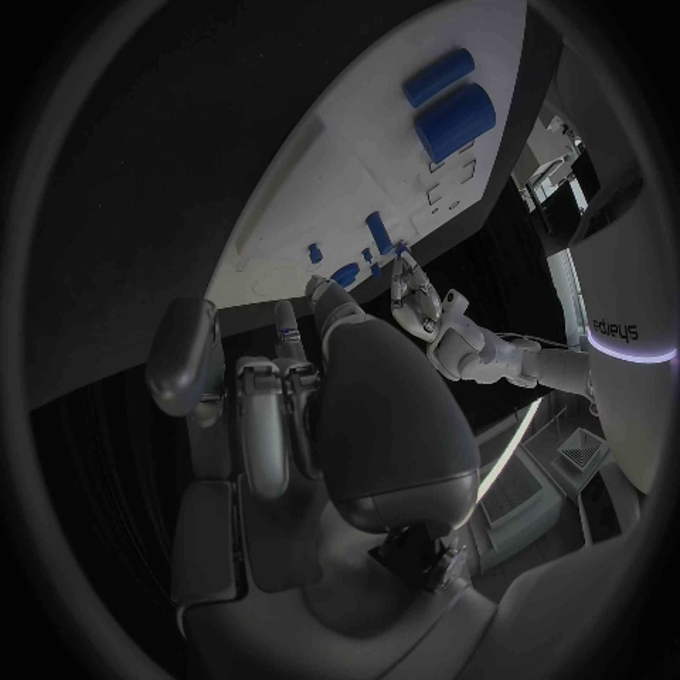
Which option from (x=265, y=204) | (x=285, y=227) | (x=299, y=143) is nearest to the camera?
(x=299, y=143)

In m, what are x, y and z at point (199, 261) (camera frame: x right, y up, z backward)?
(-0.127, 0.058, -0.145)

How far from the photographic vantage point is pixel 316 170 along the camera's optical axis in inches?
4.21

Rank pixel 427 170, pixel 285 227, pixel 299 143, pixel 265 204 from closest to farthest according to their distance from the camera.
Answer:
pixel 299 143 < pixel 265 204 < pixel 285 227 < pixel 427 170

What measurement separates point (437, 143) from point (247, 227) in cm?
15.6

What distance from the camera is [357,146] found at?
0.116 m

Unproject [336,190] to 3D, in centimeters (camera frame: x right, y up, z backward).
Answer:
(0.1, 9.4, -13.3)

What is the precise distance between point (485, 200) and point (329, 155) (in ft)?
1.496

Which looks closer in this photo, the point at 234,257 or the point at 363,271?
the point at 234,257

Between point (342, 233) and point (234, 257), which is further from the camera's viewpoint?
point (342, 233)

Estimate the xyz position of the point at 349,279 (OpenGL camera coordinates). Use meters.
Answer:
(0.027, 0.090, -0.350)

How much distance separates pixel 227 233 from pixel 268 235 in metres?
0.039

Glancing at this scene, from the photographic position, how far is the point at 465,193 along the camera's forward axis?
0.777 feet

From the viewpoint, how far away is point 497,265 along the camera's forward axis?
1084mm

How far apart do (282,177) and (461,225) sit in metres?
0.535

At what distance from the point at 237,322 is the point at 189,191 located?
246 millimetres

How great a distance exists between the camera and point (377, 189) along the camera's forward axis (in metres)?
0.152

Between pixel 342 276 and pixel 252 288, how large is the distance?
0.525ft

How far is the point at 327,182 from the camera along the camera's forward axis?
0.396 ft

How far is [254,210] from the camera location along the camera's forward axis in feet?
0.405

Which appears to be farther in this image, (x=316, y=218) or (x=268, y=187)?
(x=316, y=218)

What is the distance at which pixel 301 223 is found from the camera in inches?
5.83

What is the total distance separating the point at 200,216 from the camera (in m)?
0.109
